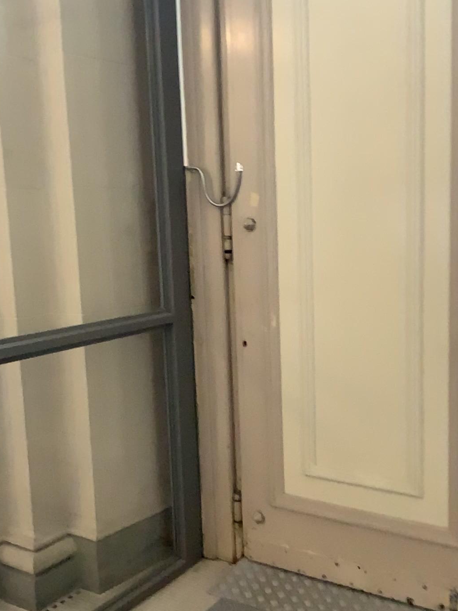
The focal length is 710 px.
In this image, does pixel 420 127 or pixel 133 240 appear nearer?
pixel 420 127

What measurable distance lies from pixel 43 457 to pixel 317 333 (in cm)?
126

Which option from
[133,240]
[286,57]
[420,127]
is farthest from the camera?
[133,240]

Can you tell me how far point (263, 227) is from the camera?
9.62 ft

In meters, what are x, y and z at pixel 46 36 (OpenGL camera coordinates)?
(-0.72, 1.07, -2.87)

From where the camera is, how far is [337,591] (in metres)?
2.85

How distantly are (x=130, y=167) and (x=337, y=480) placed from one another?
160cm

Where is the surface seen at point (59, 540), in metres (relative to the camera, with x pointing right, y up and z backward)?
(-0.72, -1.00, -2.99)

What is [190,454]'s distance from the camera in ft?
10.4

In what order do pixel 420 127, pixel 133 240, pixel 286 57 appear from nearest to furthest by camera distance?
pixel 420 127 < pixel 286 57 < pixel 133 240

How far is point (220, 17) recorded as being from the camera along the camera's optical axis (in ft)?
9.61

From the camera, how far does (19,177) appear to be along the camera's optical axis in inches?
115

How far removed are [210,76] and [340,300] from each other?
1073 millimetres

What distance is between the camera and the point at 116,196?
3.05 m

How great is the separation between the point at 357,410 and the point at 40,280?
1399 mm

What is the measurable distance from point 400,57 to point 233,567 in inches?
86.1

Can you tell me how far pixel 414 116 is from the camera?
2.54 m

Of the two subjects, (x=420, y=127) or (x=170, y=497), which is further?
(x=170, y=497)

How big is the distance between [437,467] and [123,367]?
1355mm

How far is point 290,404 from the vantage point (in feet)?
9.61

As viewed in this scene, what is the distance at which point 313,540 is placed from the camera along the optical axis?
9.67 feet

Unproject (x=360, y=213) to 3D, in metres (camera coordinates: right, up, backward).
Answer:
(0.49, 0.34, -2.70)
